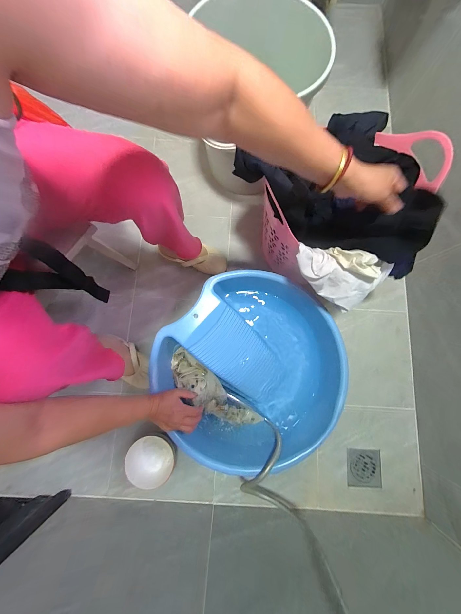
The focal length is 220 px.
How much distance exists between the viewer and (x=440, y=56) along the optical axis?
0.678 meters

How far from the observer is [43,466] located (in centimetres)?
68.1

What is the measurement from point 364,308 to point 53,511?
107.7 centimetres

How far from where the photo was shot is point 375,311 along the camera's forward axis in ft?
2.408

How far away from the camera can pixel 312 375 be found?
0.647 metres

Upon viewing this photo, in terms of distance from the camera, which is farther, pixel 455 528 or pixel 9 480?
pixel 9 480

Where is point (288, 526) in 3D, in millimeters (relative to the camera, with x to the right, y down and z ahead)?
(149, 562, 573)

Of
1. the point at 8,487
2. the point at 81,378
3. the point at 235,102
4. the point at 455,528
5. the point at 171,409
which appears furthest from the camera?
the point at 8,487

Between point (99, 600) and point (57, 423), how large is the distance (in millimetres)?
337

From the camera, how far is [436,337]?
25.68 inches

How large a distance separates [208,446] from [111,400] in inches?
10.88

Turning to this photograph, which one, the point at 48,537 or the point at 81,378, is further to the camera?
the point at 48,537

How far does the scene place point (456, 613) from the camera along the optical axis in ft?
1.401

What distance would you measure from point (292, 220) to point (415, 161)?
0.335 m

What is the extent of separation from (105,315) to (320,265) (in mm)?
679

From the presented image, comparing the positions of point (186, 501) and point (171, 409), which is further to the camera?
point (186, 501)

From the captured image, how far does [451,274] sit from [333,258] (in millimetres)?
451

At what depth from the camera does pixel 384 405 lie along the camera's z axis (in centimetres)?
69.5

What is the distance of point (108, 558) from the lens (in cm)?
47.2

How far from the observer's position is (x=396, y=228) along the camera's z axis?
407mm

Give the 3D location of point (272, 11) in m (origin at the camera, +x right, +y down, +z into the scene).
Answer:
(0.104, -0.734, 0.526)

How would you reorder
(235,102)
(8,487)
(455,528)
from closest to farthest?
(235,102), (455,528), (8,487)

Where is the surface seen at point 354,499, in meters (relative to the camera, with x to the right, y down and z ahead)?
(0.361, 0.561, 0.649)
